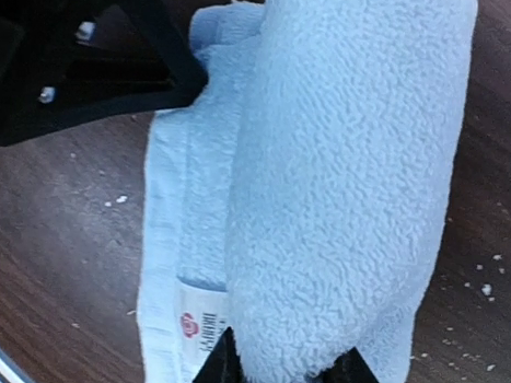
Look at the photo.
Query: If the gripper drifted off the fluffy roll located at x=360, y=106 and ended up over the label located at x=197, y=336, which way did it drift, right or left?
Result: left
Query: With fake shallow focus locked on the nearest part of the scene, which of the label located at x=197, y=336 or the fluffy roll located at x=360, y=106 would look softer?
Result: the label
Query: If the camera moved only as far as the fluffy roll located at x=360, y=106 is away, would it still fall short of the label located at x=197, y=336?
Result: yes
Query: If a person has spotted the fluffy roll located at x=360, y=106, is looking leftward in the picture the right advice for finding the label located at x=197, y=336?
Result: yes
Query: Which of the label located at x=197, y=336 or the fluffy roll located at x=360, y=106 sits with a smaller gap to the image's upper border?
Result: the fluffy roll
